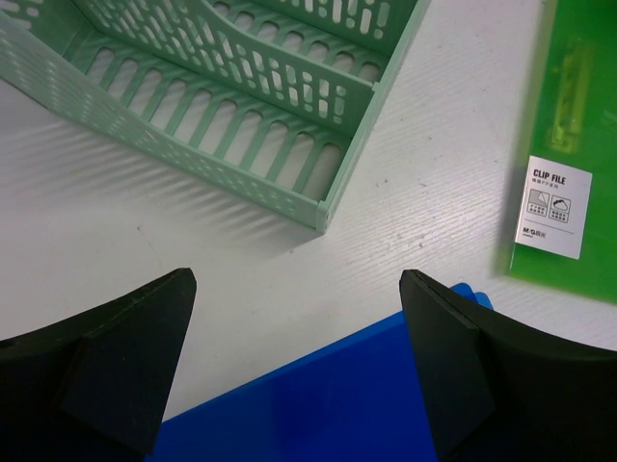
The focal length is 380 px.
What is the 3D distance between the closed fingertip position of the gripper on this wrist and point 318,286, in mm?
139

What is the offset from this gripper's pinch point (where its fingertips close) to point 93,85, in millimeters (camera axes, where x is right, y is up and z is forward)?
(-104, 93, 40)

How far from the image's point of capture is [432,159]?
30.1cm

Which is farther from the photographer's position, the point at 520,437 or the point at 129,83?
the point at 129,83

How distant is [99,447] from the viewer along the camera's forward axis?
0.282 feet

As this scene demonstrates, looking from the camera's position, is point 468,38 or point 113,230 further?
point 468,38

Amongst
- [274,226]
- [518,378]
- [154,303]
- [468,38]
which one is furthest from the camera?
[468,38]

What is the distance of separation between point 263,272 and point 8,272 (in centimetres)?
20.1

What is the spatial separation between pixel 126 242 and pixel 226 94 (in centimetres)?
14.2

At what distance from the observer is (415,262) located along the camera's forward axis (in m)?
0.289

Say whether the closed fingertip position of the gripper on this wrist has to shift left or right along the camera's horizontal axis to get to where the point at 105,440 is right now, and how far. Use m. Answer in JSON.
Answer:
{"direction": "left", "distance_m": 0.042}

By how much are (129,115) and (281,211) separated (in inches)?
4.64

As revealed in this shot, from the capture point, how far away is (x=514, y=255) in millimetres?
286

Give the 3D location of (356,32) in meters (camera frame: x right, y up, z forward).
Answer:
(0.036, 0.164, 0.300)

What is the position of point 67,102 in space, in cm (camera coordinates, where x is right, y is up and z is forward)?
(-16.4, 9.0, 25.2)

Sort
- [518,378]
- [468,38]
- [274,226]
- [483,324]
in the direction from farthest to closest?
[468,38] → [274,226] → [483,324] → [518,378]

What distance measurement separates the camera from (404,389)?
0.271m

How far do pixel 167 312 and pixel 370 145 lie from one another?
0.226 meters

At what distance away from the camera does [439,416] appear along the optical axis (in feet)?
0.351

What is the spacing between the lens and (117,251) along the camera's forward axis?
293 millimetres

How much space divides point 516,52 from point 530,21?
1.26 inches

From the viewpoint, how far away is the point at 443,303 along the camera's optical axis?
104mm

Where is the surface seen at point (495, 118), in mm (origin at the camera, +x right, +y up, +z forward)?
(150, 96, 305)

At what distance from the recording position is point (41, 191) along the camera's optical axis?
0.301m

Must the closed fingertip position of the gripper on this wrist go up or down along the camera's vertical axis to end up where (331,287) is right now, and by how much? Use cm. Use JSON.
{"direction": "down", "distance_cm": 2.3}

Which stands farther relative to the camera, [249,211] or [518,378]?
[249,211]

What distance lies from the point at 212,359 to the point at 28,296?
15.3 cm
